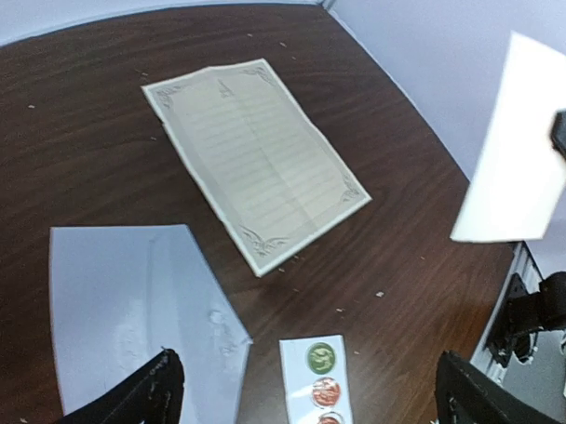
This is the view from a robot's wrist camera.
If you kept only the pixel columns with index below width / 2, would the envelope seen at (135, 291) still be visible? yes
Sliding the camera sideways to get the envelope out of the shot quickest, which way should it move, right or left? right
